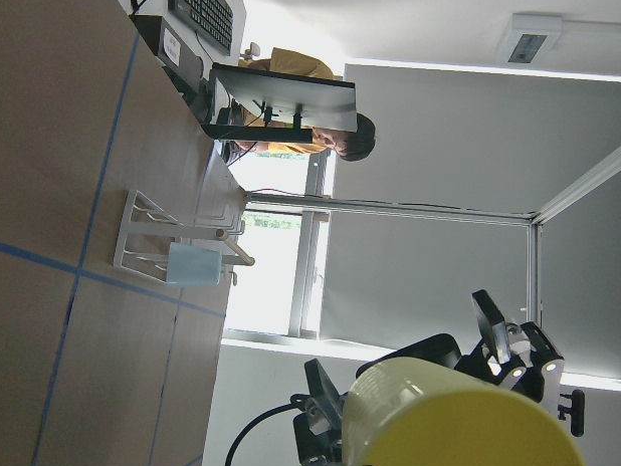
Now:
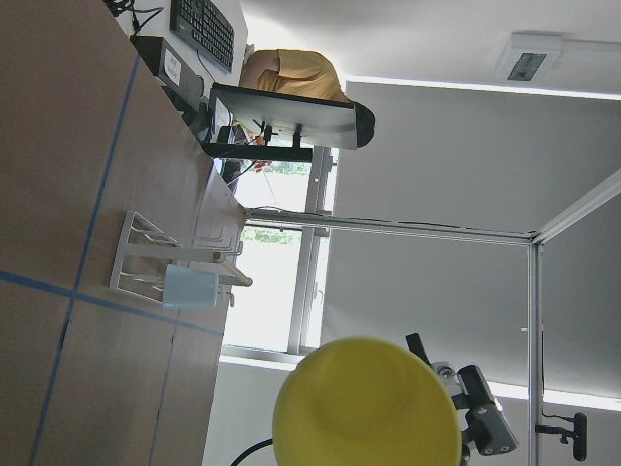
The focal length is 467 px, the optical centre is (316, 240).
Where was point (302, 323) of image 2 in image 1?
[303, 307]
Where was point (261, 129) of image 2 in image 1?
[261, 110]
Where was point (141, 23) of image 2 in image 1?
[139, 2]
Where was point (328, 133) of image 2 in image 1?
[328, 113]
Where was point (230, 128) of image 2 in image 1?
[230, 110]
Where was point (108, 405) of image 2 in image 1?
[113, 381]
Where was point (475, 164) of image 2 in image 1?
[475, 147]
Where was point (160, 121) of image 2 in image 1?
[160, 100]
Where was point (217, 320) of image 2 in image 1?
[219, 302]
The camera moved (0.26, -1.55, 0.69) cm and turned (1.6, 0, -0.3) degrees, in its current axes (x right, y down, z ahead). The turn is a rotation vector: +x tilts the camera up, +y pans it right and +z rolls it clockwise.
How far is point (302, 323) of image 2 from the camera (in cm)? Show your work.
In image 1: (303, 307)
Lens distortion: small
Without the rotation = (303, 307) rotated by (-1.6, 0, 0.3) degrees = (303, 320)
Parallax in y = 320 - 323 = -3 px, too small to triangulate
Estimated depth ~ 281.4 cm
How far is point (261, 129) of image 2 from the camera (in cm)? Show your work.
In image 1: (261, 110)
Lens distortion: small
Without the rotation = (261, 110) rotated by (-1.6, 0, 0.3) degrees = (262, 124)
Parallax in y = 124 - 129 = -5 px, too small to triangulate
Estimated depth ~ 131.9 cm
